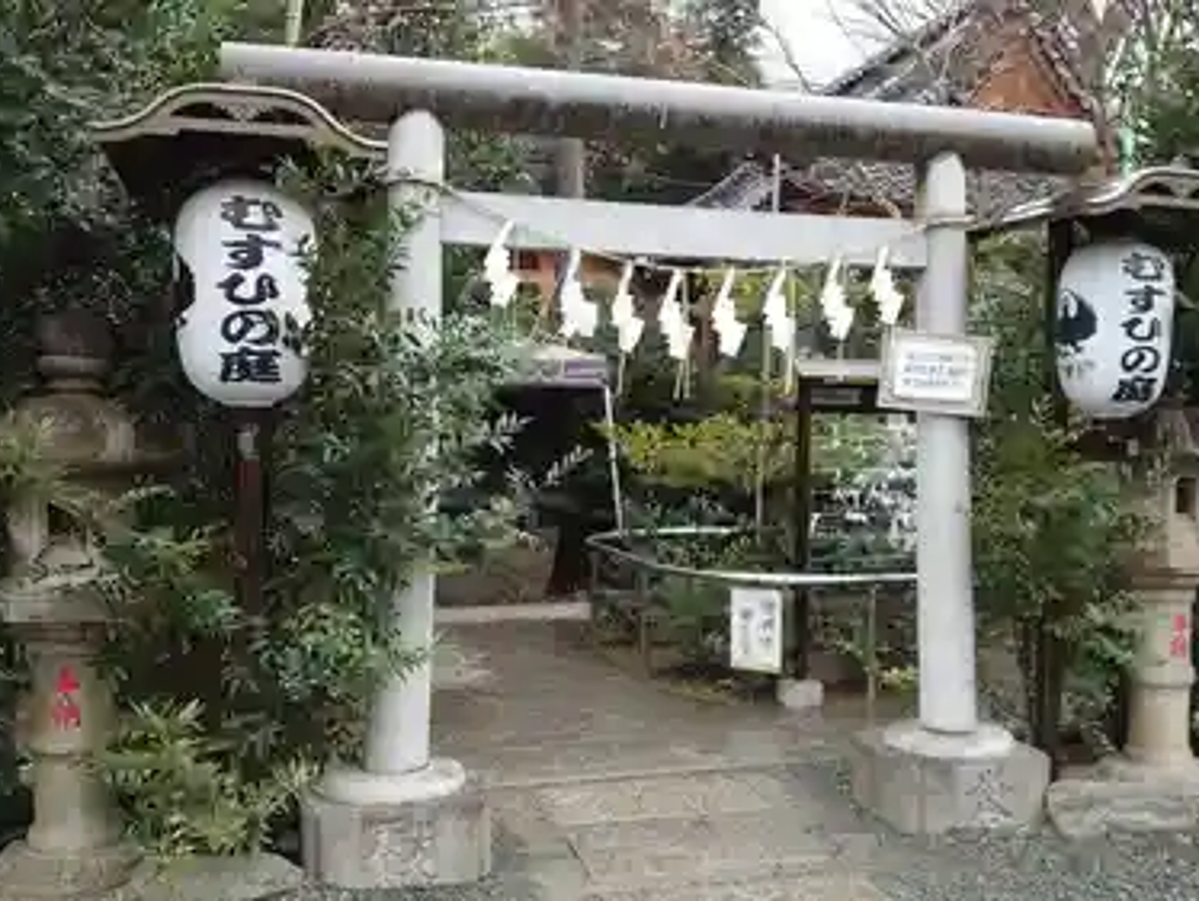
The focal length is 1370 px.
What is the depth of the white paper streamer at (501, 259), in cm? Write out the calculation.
Edge pixels: (499, 228), (508, 306)
True size ~ 31.4 cm
Size in pixels = sqrt((508 - 499)**2 + (306 - 228)**2) = 79 px
Depth = focal length * true size / size in pixels = 1370 * 31.4 / 79 = 544.5 cm
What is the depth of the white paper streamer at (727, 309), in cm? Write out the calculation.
Edge pixels: (724, 270), (739, 350)
True size ~ 35.4 cm
Size in pixels = sqrt((739 - 724)**2 + (350 - 270)**2) = 81 px
Depth = focal length * true size / size in pixels = 1370 * 35.4 / 81 = 598.7 cm
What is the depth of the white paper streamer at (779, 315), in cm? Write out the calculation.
Edge pixels: (777, 268), (790, 353)
True size ~ 37.6 cm
Size in pixels = sqrt((790 - 777)**2 + (353 - 268)**2) = 86 px
Depth = focal length * true size / size in pixels = 1370 * 37.6 / 86 = 599.0 cm
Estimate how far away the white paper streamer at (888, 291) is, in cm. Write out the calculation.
Edge pixels: (876, 256), (897, 322)
True size ~ 31.1 cm
Size in pixels = sqrt((897 - 876)**2 + (322 - 256)**2) = 69 px
Depth = focal length * true size / size in pixels = 1370 * 31.1 / 69 = 617.5 cm
